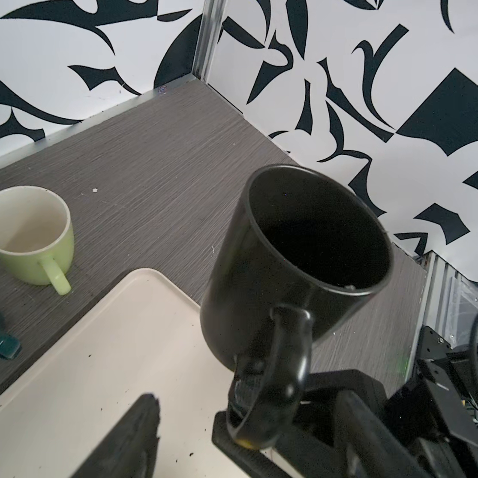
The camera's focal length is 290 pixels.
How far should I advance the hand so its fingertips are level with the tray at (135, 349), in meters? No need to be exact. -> 0.22 m
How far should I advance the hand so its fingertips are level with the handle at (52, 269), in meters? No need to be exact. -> 0.20 m
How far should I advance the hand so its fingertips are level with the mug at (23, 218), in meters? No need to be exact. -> 0.26 m
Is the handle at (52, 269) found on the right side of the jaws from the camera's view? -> no
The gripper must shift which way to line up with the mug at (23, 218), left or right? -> left
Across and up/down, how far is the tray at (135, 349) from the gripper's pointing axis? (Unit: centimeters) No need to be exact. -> left: 14 cm; down: 20 cm
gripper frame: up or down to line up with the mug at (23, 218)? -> down
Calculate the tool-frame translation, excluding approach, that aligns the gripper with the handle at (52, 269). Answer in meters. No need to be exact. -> left: 0.20 m; down: 0.07 m
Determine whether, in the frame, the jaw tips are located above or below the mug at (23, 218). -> below
